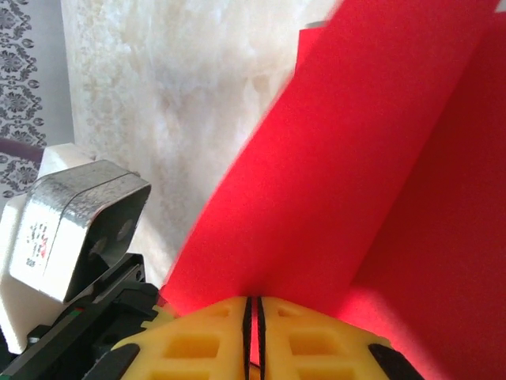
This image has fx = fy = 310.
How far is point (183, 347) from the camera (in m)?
0.070
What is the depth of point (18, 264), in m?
0.102
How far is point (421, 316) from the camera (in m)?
0.084
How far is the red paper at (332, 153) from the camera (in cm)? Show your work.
Physical span ≈ 3.6 cm
Opposite edges: (265, 117), (400, 189)
Span in pixels = √((400 − 265)² + (189 − 117)²) = 153 px
Distance = focal length × physical span / span in pixels = 310 × 3.6 / 153 = 7.3 cm
